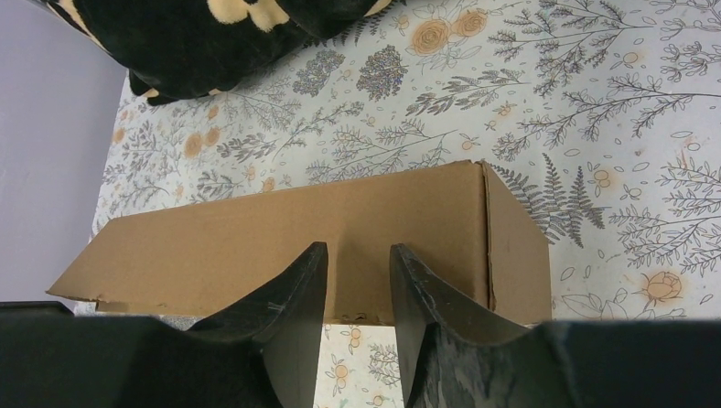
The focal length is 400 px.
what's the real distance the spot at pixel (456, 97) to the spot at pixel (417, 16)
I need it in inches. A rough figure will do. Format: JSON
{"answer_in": 4}
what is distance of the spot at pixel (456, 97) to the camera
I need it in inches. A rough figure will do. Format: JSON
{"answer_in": 14}
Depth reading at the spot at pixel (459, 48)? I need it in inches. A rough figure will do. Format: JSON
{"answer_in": 15}
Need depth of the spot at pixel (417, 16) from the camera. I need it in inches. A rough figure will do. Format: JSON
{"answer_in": 16}
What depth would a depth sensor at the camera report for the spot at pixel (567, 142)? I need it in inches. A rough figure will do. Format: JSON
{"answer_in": 12}
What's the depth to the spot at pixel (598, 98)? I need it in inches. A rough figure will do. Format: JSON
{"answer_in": 12}
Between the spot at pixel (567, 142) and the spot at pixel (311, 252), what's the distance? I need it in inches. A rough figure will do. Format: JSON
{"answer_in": 10}
